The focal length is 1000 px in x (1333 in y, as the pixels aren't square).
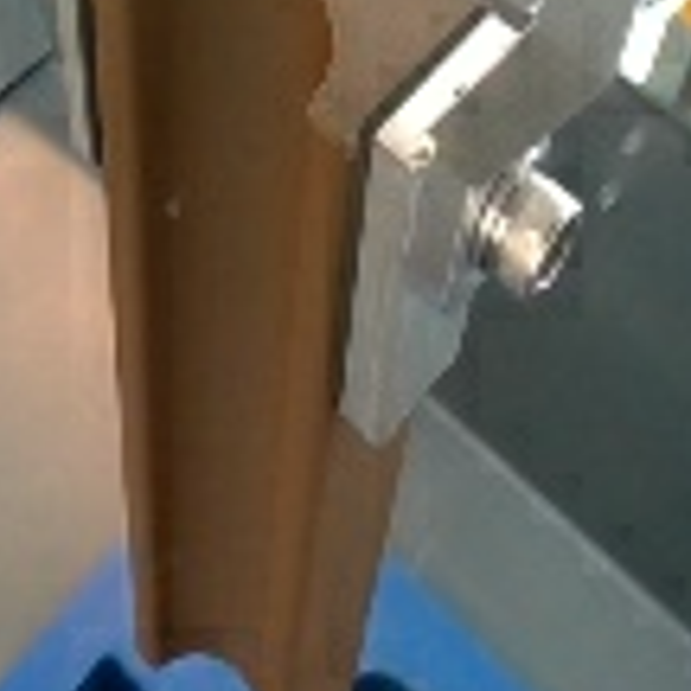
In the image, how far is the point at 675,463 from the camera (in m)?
0.45

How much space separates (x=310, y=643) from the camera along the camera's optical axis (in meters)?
0.18

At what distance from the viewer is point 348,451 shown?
149 millimetres

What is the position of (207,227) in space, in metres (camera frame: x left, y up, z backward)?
(0.022, 0.014, -0.156)

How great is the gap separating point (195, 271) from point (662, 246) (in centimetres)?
30.0

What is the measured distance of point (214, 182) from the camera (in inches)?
5.95

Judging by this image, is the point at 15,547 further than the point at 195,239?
Yes

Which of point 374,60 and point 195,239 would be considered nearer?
point 374,60

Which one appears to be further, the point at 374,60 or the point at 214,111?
the point at 214,111

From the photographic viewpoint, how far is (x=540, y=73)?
11.1 cm

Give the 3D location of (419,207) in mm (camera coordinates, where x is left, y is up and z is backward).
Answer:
(-7, 11, -109)

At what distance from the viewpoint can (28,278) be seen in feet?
1.68

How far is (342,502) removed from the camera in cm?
15.7

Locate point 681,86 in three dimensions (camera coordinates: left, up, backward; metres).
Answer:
(-0.147, 0.086, -0.473)

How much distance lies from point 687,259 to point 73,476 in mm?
276

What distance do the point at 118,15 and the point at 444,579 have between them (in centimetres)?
36.4

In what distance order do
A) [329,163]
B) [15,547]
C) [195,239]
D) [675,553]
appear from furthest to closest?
[675,553]
[15,547]
[195,239]
[329,163]

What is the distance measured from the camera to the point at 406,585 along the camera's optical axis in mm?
406

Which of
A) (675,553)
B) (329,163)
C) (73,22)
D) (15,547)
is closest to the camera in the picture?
(329,163)

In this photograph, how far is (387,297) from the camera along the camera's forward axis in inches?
4.72

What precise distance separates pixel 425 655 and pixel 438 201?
0.988ft

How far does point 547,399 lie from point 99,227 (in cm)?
24.2
